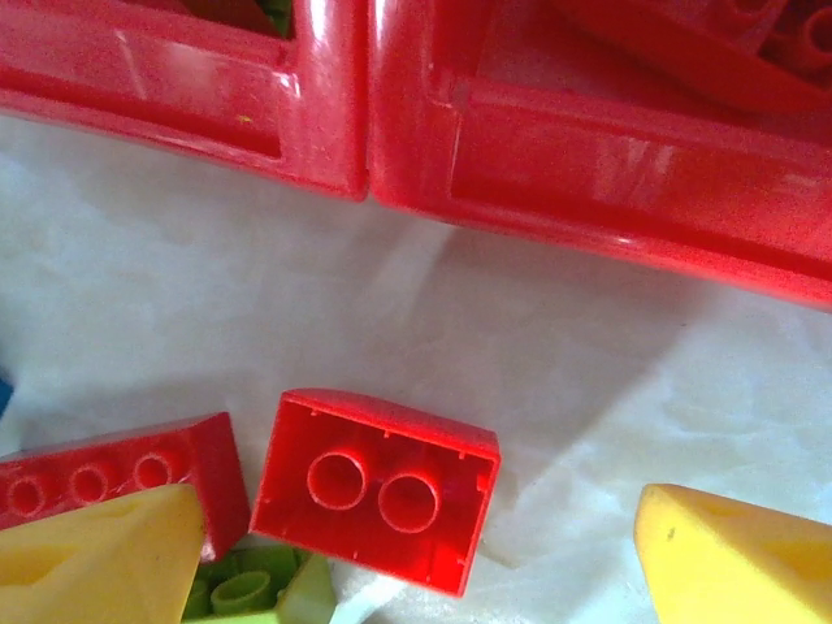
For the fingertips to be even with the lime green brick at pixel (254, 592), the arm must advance 0.8 cm.
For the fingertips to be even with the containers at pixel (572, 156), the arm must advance 1.7 cm.
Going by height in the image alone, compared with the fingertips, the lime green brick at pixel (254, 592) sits lower.
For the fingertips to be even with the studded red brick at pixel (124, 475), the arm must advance 2.1 cm.
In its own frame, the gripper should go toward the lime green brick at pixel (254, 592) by 3.7 cm to the left and 3.4 cm down.
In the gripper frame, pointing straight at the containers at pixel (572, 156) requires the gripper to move up.
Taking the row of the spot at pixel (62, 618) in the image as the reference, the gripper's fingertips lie above it.
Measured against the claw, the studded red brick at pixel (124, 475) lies left.
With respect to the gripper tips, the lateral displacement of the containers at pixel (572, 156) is 2.5 cm to the right.
